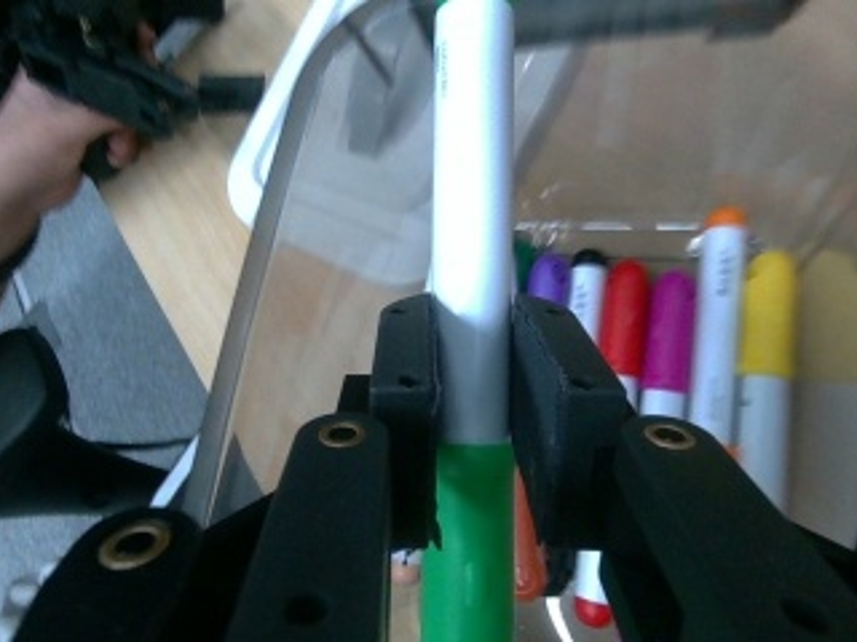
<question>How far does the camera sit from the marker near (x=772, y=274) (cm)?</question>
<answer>20.9 centimeters</answer>
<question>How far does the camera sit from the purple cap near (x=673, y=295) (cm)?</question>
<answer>22.0 centimeters</answer>
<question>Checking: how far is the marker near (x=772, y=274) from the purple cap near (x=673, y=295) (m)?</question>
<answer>0.034 meters</answer>
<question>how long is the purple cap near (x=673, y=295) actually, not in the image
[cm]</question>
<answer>4.7 centimeters</answer>
